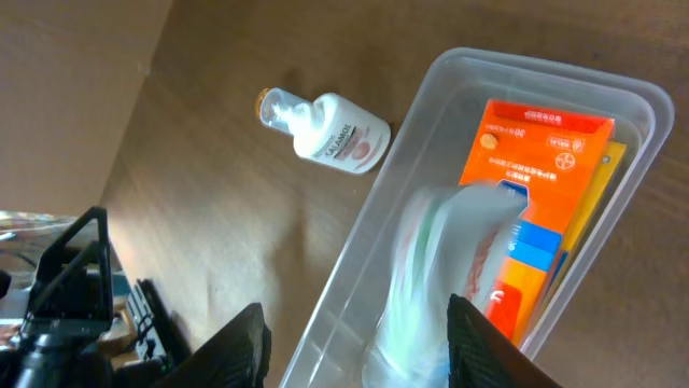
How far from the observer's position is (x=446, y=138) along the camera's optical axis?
274 millimetres

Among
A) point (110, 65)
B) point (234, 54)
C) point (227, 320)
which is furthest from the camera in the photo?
point (110, 65)

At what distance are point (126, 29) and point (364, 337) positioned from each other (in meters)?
0.840

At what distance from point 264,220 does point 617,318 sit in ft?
1.257

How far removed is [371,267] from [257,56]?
411 mm

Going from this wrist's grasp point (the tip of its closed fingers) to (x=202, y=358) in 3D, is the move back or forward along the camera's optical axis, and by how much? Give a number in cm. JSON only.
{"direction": "back", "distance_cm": 3.1}

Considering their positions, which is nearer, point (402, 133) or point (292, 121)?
point (402, 133)

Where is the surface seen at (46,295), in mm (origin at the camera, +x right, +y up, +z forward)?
(-276, -97, 325)

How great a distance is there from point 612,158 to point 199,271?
54.3cm

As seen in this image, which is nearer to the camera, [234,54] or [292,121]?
[292,121]

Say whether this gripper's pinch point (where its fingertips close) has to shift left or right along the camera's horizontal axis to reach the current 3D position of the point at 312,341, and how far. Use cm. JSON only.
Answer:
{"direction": "left", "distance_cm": 2.3}

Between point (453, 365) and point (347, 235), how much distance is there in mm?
299

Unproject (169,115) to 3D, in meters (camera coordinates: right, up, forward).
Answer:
(-0.354, 0.159, 0.717)

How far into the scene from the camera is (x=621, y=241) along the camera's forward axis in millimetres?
237

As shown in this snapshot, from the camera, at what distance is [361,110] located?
1.066 feet

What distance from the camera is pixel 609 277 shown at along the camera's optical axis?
238mm

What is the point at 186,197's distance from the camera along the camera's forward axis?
0.618 meters

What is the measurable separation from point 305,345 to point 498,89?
0.238 meters

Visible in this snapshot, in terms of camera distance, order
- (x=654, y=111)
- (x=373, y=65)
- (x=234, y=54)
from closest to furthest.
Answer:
1. (x=654, y=111)
2. (x=373, y=65)
3. (x=234, y=54)

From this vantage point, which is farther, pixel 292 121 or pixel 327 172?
pixel 327 172

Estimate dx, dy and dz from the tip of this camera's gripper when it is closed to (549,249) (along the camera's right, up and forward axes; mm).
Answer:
(115, 4, 97)

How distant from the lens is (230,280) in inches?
19.83

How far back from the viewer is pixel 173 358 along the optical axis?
0.537m

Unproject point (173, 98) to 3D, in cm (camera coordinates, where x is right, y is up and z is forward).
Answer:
(-34.4, 19.4, 71.5)

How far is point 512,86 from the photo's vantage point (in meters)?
0.220

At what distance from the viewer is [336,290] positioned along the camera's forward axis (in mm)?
277

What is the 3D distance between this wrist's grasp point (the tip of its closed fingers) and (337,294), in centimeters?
19.1
